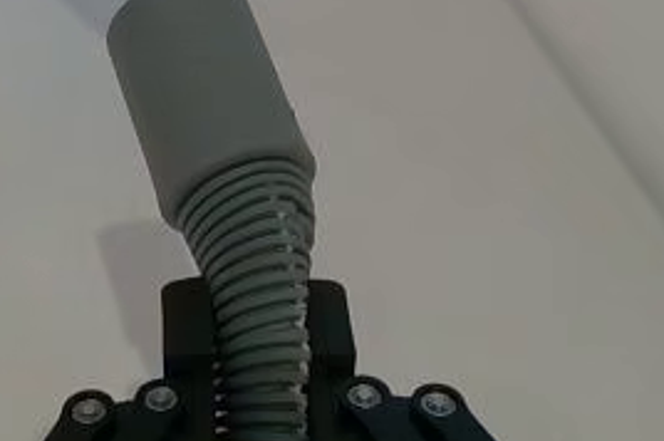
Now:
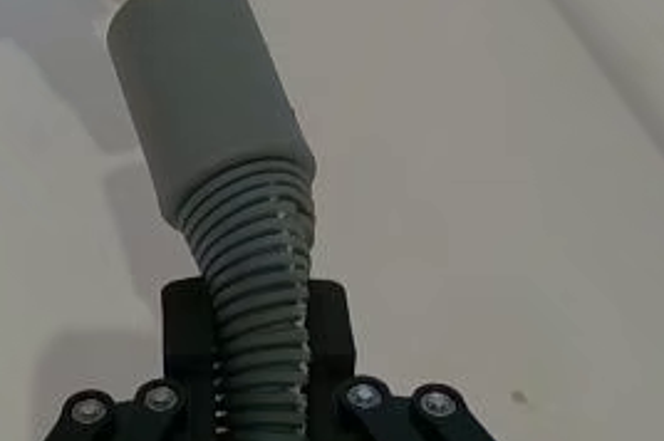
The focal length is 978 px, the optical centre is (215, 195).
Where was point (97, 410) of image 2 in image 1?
on the gripper
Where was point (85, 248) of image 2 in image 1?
hidden
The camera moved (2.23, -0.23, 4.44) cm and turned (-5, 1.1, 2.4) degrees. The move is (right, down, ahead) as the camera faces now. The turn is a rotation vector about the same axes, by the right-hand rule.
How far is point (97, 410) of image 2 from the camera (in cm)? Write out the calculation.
In image 1: it moves with the camera, so can't triangulate
Depth ≈ 14.7 cm
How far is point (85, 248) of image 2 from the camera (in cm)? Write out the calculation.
In image 1: hidden, so can't triangulate
Depth ≈ 30.0 cm
